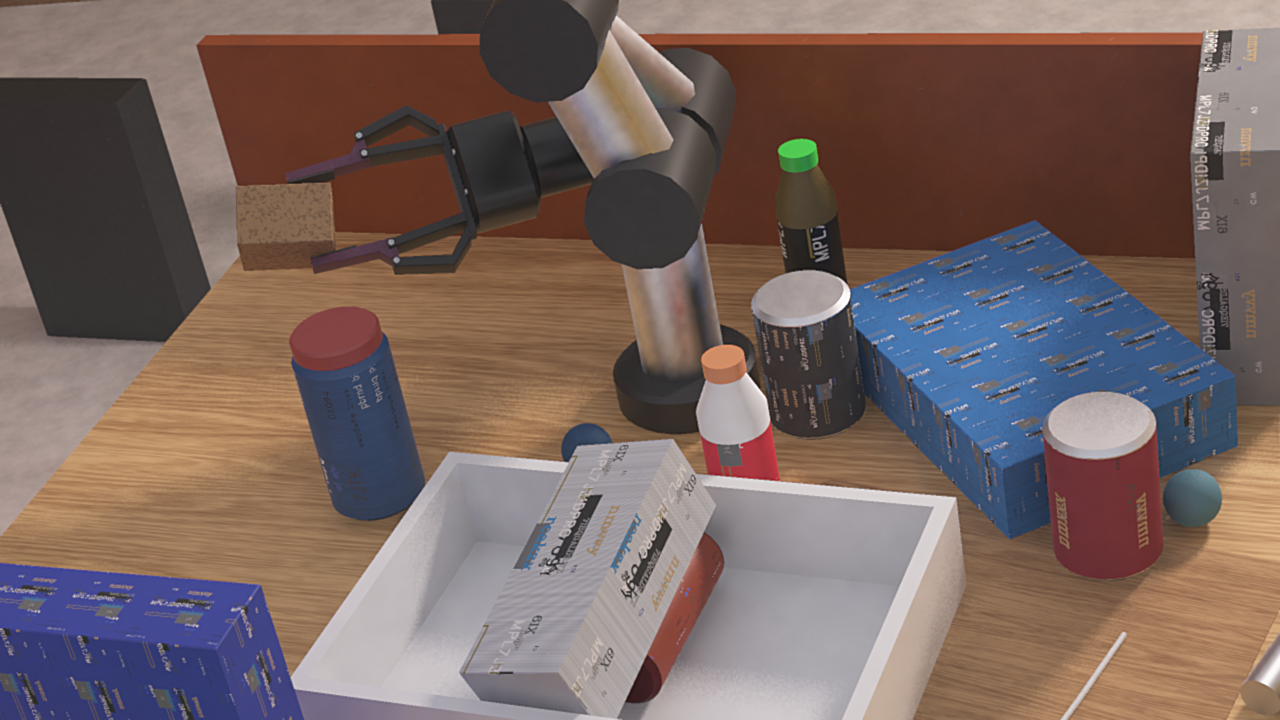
the ball at 1192,498 distance to camera ... 1.6 m.
farther item, the box at 592,581 vs point 778,360 ... Point 778,360.
proximity winner point 478,655 vs the jar at 356,413 ... Point 478,655.
range to point 336,87 ... 2.1 m.
point 1106,66 depth ... 1.9 m.
point 847,92 distance to camera ... 2.0 m.
point 582,441 distance from viewpoint ... 1.8 m.
depth reading for point 595,705 ... 1.5 m.
